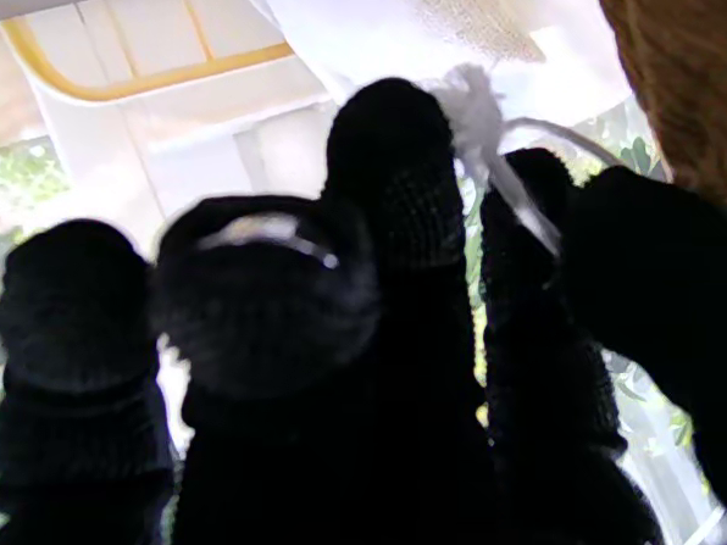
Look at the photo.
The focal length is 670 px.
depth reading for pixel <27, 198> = 41.1 cm.
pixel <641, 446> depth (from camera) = 64.0 cm.
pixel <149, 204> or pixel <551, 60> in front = Pixel <149, 204>.
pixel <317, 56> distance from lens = 48.0 cm.
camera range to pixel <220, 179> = 45.8 cm.
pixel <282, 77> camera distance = 47.4 cm.
